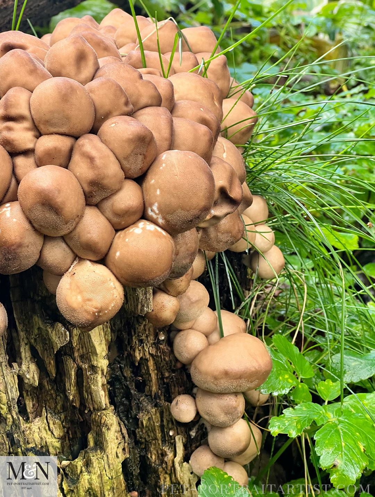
(1) I need to know which of pixel (54, 354) and the dark brown mushroom cap near (178, 191) is farther from the camera.
Solution: pixel (54, 354)
(2) depth from camera for the wet mushroom cap near (89, 294)
(Unit: inches) No need to be exact. Just the number.
Solution: 12
(3) Which is farther away in this picture, pixel (223, 151) or pixel (62, 217)?
Solution: pixel (223, 151)
(4) distance camera pixel (134, 412)
(Unit: inches) No need to be exact. Just the number.
Solution: 15
(5) Camera distance of the green leaf near (297, 419), in inches? No need to be exact. Just the number.
Solution: 14
